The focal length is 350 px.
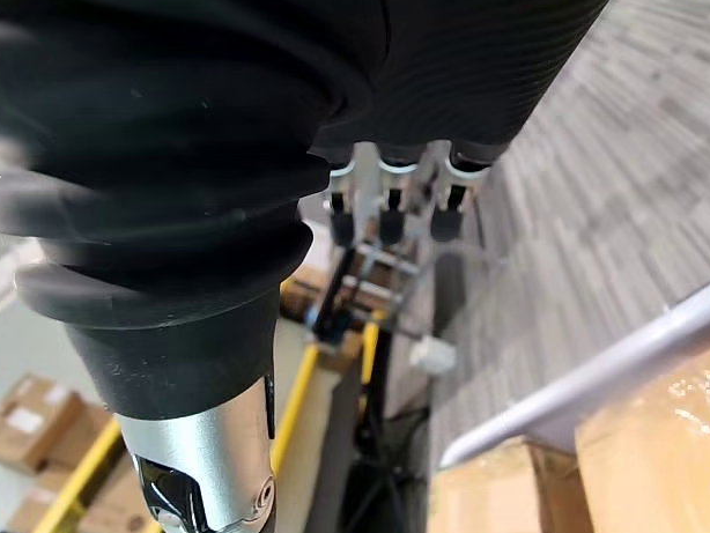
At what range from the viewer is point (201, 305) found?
5.9 centimetres

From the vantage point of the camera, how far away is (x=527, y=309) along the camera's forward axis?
3.375ft

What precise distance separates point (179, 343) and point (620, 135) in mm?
1172

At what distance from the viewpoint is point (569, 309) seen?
35.00 inches

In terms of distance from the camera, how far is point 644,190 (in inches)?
31.98

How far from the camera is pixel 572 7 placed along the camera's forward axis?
60mm

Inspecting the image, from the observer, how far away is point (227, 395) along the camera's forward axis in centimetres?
7.7

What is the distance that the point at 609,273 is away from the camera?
0.820 meters

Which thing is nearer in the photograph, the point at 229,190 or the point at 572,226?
the point at 229,190

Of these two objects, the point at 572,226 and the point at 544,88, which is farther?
the point at 572,226

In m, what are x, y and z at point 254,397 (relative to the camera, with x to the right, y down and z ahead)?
(-0.024, 0.032, 0.084)

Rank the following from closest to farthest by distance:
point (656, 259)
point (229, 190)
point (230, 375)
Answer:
point (229, 190)
point (230, 375)
point (656, 259)

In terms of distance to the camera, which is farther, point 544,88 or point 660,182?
point 660,182

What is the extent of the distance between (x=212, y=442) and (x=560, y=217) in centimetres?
114.9

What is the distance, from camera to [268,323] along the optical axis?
3.12 inches

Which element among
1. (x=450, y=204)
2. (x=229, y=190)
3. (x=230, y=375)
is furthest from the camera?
(x=450, y=204)

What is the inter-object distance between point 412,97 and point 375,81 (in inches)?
0.49

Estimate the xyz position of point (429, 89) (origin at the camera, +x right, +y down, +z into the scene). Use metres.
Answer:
(0.015, -0.036, 0.073)

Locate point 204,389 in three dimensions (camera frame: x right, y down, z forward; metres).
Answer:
(-0.032, 0.026, 0.073)

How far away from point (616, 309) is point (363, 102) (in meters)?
0.917

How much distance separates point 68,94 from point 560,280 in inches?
42.48

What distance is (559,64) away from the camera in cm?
7.3
